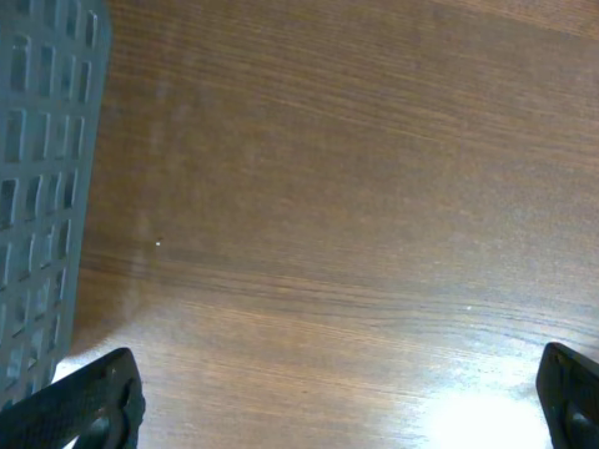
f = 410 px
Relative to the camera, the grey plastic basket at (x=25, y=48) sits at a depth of 21 centimeters.
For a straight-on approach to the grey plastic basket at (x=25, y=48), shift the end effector 17 centimeters to the left and 6 centimeters up.
